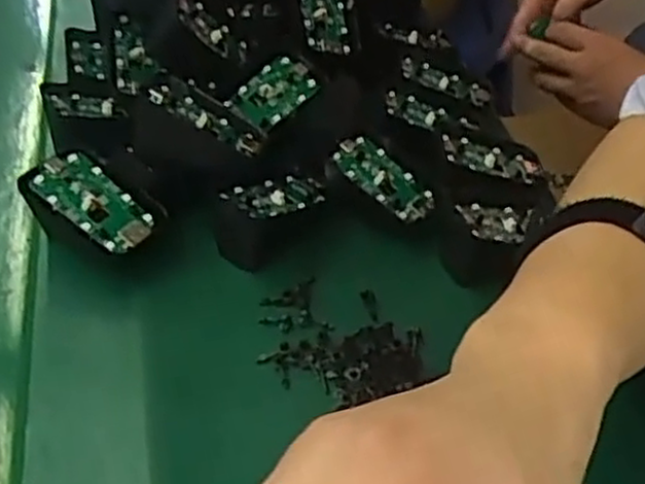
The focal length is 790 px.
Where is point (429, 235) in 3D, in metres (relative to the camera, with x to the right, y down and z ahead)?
(0.059, -0.004, 0.427)

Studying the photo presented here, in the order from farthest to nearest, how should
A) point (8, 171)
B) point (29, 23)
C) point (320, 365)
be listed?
point (29, 23)
point (8, 171)
point (320, 365)

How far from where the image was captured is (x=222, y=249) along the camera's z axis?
1.387 feet

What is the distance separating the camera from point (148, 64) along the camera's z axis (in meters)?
0.488

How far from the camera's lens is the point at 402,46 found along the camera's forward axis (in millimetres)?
533

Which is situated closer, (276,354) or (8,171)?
(276,354)

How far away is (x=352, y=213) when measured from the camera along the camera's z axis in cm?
43.4

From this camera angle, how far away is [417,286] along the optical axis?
41.5 cm

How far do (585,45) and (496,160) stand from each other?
1.124 ft

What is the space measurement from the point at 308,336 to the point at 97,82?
0.739 feet

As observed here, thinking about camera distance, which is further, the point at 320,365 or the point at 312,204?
the point at 312,204

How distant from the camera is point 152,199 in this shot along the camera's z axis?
421 mm

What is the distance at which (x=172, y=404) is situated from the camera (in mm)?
364

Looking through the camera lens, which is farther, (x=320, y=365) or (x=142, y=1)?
(x=142, y=1)

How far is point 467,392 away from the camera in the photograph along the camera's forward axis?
8.16 inches

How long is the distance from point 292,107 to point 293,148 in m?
0.031

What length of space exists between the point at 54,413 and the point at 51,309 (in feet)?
0.177

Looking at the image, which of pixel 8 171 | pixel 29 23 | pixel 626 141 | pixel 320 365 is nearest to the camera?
pixel 626 141

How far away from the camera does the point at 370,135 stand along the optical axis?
463 mm

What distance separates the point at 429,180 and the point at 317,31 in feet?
0.444

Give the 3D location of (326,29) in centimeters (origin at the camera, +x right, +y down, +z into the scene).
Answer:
(0.4, -14.0, 51.6)

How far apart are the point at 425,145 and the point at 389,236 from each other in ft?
0.229

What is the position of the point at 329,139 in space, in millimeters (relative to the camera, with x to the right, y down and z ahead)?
(5, -60, 461)
